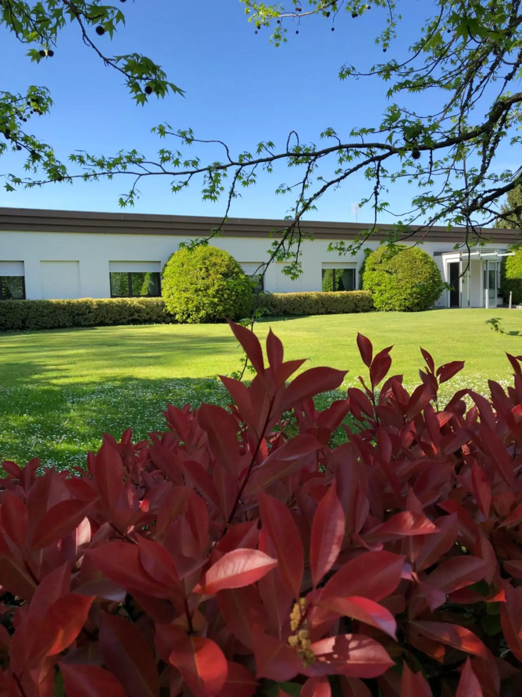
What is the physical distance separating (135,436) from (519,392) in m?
4.31

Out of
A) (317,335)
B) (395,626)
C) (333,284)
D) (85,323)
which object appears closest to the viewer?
(395,626)

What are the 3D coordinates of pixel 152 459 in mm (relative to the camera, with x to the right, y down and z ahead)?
(-254, 258, 1144)

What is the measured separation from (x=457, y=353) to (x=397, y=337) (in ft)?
9.78

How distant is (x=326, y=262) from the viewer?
26.1m

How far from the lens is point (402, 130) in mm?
3305

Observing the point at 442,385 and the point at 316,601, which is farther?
the point at 442,385

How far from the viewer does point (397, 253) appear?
404cm

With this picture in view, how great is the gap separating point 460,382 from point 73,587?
7404 millimetres

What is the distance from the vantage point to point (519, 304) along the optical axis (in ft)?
91.4

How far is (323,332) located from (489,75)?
1054 centimetres

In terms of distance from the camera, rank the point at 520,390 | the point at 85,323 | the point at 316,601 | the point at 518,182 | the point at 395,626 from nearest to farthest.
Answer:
the point at 395,626 < the point at 316,601 < the point at 520,390 < the point at 518,182 < the point at 85,323

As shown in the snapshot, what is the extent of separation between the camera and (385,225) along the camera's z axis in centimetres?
2527

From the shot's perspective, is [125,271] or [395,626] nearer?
[395,626]

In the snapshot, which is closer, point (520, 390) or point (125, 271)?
point (520, 390)

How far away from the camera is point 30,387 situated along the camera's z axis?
7430 mm

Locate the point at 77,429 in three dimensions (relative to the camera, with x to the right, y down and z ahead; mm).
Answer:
(-1997, 886, 5340)

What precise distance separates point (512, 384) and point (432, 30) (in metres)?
4.45

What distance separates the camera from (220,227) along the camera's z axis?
3814 mm

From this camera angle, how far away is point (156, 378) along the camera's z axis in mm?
8141

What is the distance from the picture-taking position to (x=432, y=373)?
1.55 m

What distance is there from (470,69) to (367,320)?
14.1 meters

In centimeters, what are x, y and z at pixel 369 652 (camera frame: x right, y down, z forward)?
(10, 29, 47)
